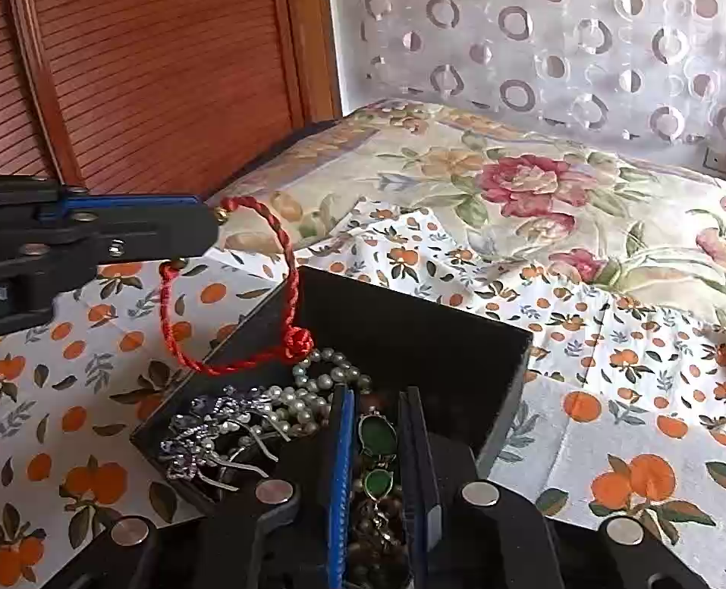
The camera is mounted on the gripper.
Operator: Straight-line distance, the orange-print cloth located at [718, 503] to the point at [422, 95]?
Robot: 2127 mm
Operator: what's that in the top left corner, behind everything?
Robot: it's a reddish-brown slatted wooden door.
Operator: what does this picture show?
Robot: it shows robot grippers handling jewelry in and above an open black box on a patterned cloth.
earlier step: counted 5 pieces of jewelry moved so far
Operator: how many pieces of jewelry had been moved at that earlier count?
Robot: 5 pieces
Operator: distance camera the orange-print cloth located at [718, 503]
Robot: 158 mm
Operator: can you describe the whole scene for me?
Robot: two dark robot grippers are working around an open black box of jewelry sitting on a cloth printed with oranges and leaves. one gripper holds up a red braided cord while the other reaches into the box, near some pearly beads and green stones. behind them there's a floral bedspread, a brown slatted door and a pale curtain with a circle pattern.
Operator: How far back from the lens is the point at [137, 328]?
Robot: 312 mm
